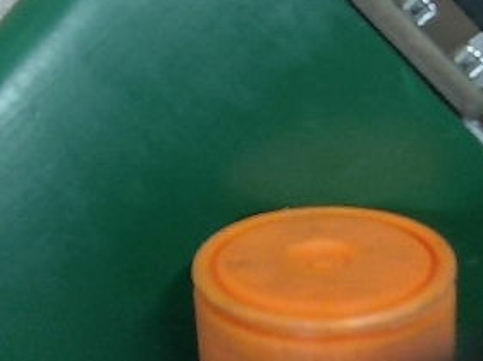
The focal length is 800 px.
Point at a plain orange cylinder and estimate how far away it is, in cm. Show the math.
Location: (324, 301)
Edge pixels: (200, 350), (453, 327)
Size in the image = sqrt((453 - 200)^2 + (350 - 327)^2) = 254 px
True size ≈ 4.5 cm
Depth = focal length * true size / size in the image = 800 * 4.5 / 254 = 14.2 cm
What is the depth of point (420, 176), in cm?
15.6
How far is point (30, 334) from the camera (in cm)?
17.3
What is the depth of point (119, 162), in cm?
16.1
